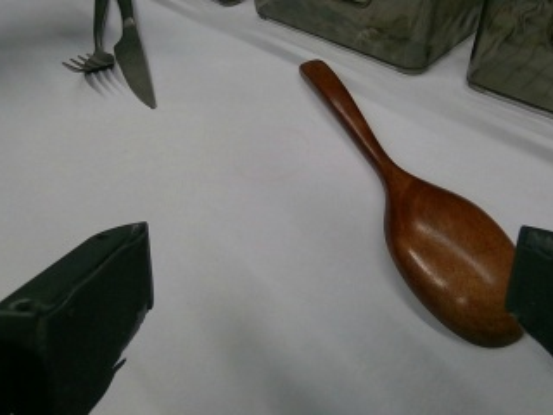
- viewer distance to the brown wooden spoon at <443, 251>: 13 centimeters.
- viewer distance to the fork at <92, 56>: 28 centimeters.
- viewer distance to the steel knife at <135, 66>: 27 centimeters.
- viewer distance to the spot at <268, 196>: 17 centimeters.
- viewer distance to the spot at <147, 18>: 32 centimeters.
